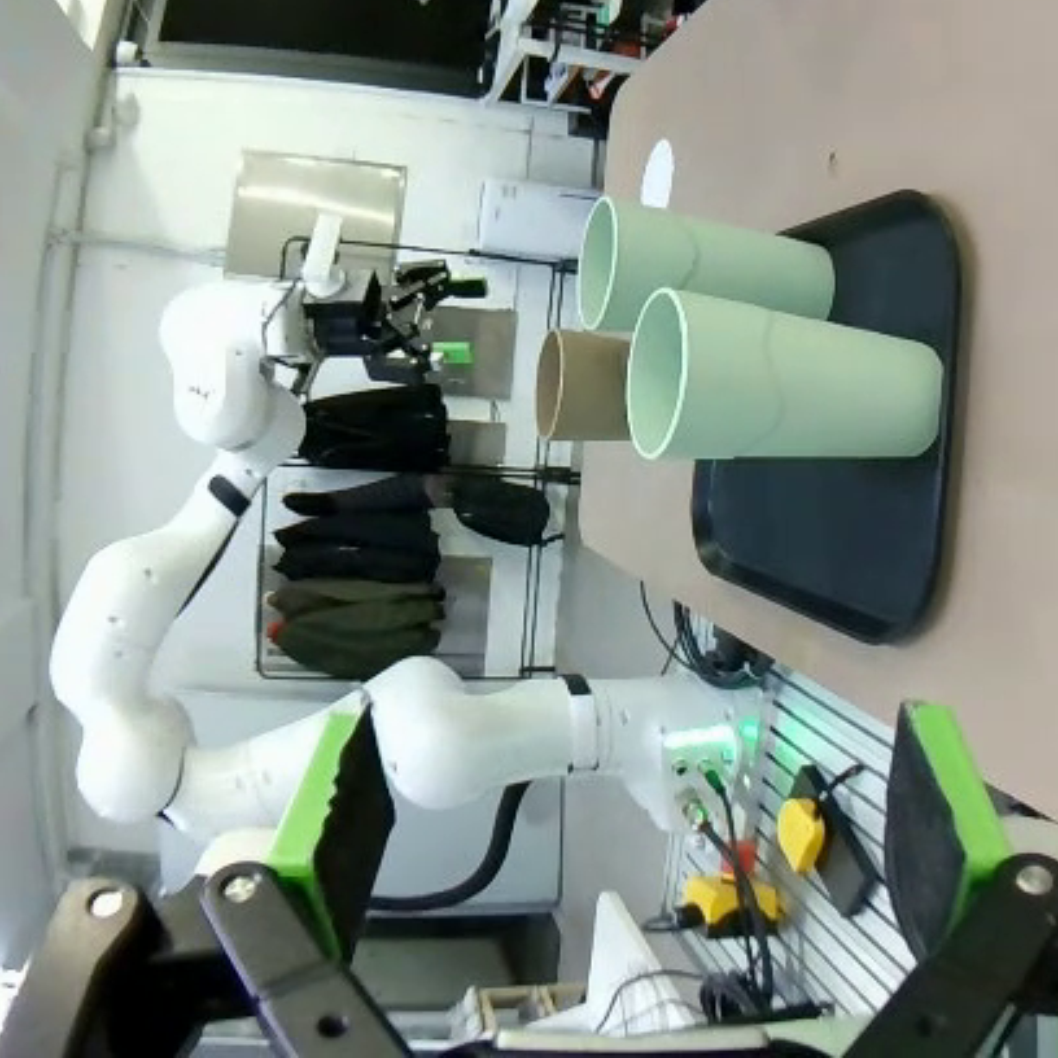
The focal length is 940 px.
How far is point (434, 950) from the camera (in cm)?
469.6
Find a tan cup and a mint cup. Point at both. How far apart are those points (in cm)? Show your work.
Tan cup: pixel (584, 369), depth ≈ 65.9 cm
Mint cup: pixel (727, 377), depth ≈ 43.9 cm
Difference across the image ≈ 7.8 cm
Depth difference = 65.9 - 43.9 = 22.0 cm
Total distance = √(difference across the image² + depth difference²) = √(7.8² + 22.0²) = 23.3 cm
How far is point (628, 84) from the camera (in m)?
1.096
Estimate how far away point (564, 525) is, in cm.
426.8
